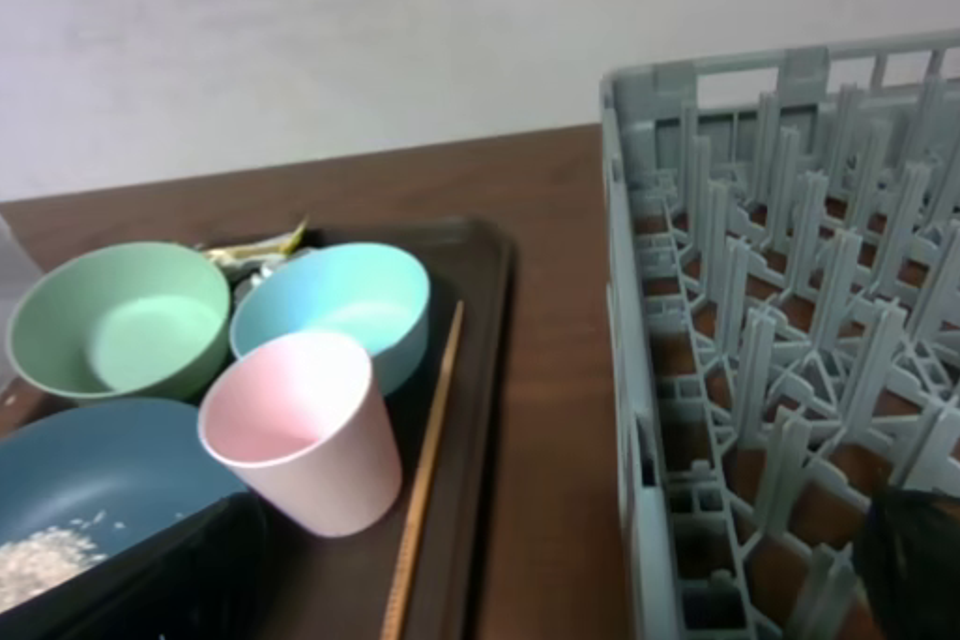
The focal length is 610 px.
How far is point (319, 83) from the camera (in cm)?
56.8
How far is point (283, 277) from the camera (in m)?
0.39
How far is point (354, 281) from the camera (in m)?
0.41
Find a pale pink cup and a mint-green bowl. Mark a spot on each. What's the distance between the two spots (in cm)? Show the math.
Pale pink cup: at (292, 410), depth ≈ 30.8 cm
Mint-green bowl: at (118, 322), depth ≈ 41.2 cm
Gap across the image ≈ 17.1 cm
Depth gap = 41.2 - 30.8 = 10.4 cm
Total distance = sqrt(gap across the image^2 + depth gap^2) = sqrt(17.1^2 + 10.4^2) = 20.0 cm
